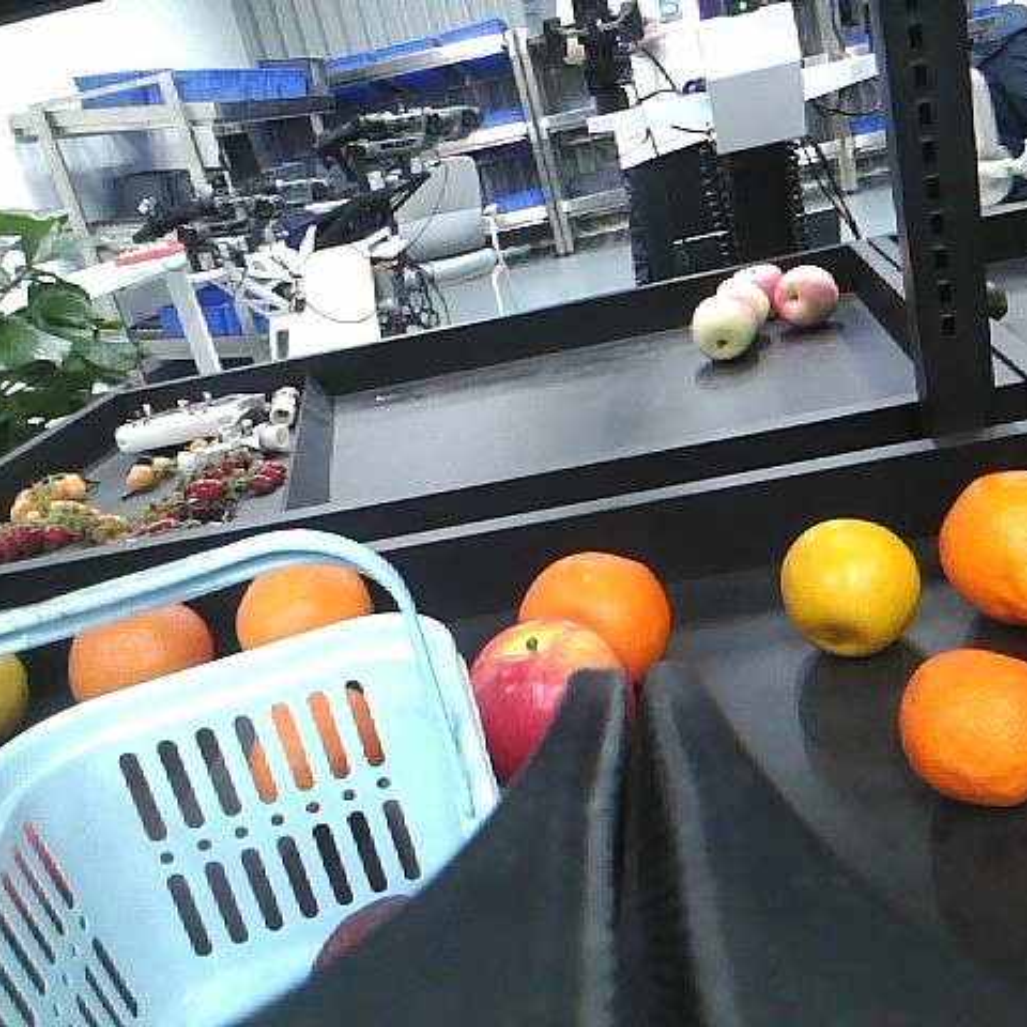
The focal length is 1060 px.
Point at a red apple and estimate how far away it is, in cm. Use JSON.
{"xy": [724, 326], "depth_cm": 130.7}
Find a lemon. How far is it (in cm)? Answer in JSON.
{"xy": [848, 576], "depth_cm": 62.0}
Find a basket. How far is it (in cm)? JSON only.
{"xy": [129, 886], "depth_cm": 46.9}
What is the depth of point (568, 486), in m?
0.901
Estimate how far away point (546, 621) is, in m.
0.608
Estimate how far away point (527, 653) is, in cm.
57.8
